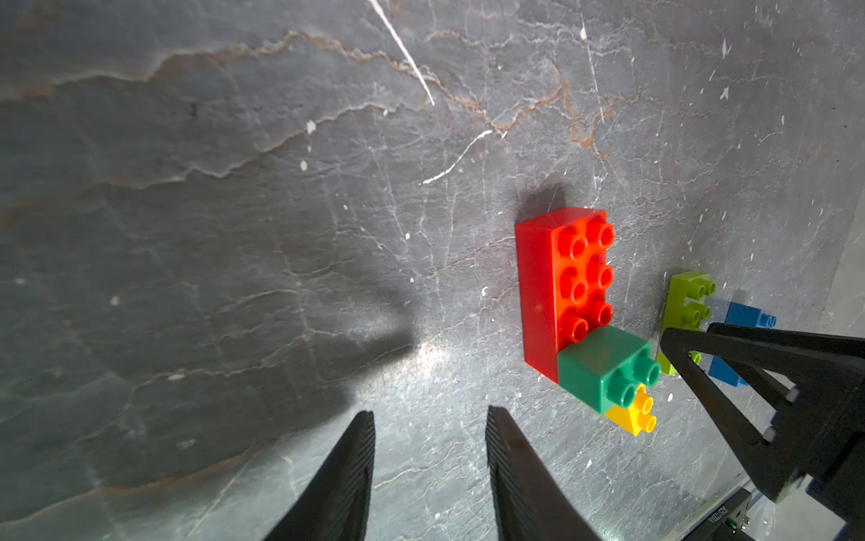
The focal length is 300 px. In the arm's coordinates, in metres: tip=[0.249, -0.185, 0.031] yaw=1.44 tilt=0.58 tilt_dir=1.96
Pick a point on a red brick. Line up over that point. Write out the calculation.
Red brick: pixel (537, 290)
Where the gripper would land: (402, 395)
Error right in the picture: about 0.054 m
Error up in the picture: about 0.033 m
Picture right, in the arm's axes = (cos(yaw), sin(yaw)) = (cos(1.44), sin(1.44)) = (0.130, 0.991)
Picture up, in the arm's axes = (-sin(yaw), cos(yaw)) = (-0.991, 0.130)
Move = error right * picture right + error up * picture up = 0.054 * (0.130, 0.991) + 0.033 * (-0.991, 0.130) = (-0.026, 0.058) m
Target = tip + move = (0.249, -0.185) + (-0.026, 0.058) = (0.223, -0.127) m
Length of the move = sqrt((-0.026)^2 + 0.058^2) = 0.064 m
Lined up before the move (within 0.02 m)? 0.064 >= 0.02, so no
